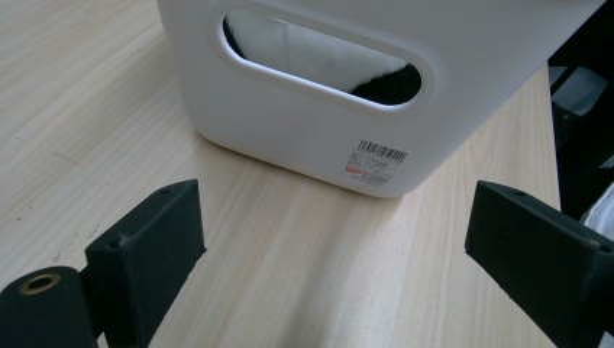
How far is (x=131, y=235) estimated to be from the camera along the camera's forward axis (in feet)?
0.209

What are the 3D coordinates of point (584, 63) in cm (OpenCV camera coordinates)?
(107.1, -43.0, 120.6)

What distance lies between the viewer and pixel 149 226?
0.068 metres

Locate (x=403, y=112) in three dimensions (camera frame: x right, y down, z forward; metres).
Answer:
(0.045, -0.029, 0.146)

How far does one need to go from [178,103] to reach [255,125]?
0.276 feet

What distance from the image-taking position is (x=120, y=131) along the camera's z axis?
0.212m

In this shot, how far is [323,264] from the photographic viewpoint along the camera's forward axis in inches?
7.32

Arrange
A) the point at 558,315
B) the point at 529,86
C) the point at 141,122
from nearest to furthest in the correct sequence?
the point at 558,315, the point at 141,122, the point at 529,86

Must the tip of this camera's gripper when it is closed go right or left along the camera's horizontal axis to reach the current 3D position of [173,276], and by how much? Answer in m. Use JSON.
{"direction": "left", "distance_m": 0.043}

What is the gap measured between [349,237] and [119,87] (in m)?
0.199

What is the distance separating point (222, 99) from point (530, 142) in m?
0.261

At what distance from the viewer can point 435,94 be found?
0.439 ft

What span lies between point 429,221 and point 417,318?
0.065m

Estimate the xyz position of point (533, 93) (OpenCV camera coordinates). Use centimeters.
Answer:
(22.8, -8.2, 31.4)

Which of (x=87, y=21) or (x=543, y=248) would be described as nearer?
(x=543, y=248)

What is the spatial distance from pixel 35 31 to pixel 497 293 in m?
0.387

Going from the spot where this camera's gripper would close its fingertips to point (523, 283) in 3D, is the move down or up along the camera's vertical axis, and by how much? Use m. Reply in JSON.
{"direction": "down", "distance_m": 0.020}

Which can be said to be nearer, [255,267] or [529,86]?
[255,267]

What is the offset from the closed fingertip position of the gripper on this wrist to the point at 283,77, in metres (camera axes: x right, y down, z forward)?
(-0.021, -0.054, 0.039)

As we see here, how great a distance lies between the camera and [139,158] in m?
0.203

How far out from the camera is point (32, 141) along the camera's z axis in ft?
0.648

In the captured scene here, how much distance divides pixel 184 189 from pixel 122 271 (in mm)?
29

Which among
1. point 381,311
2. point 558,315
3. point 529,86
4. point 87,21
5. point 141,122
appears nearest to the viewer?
point 558,315

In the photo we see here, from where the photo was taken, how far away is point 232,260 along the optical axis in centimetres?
17.9

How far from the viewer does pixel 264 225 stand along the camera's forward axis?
193mm

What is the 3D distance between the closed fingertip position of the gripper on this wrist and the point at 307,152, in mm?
80

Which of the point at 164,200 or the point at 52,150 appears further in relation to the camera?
the point at 52,150
